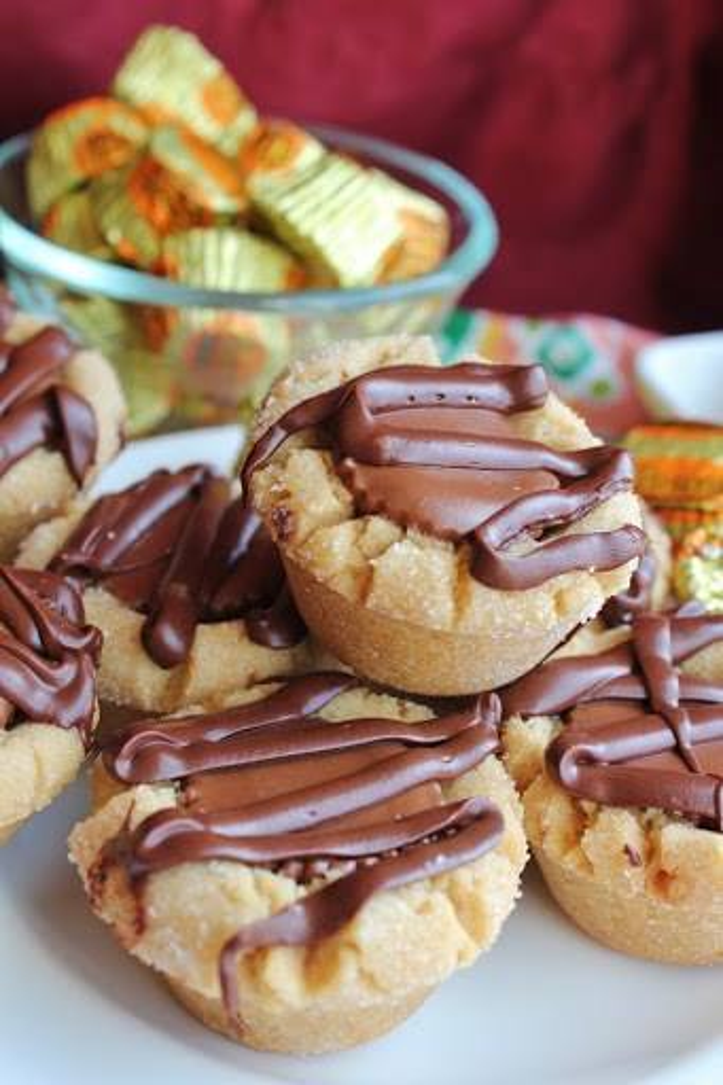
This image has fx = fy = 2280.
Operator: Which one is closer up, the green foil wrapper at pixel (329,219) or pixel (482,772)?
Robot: Pixel (482,772) is in front.
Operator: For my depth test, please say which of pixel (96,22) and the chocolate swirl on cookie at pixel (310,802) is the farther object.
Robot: It would be pixel (96,22).
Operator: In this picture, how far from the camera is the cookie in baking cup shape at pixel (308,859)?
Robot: It's 258 mm away.
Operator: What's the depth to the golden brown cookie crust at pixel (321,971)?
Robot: 252 mm.
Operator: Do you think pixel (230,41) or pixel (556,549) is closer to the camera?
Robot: Pixel (556,549) is closest.
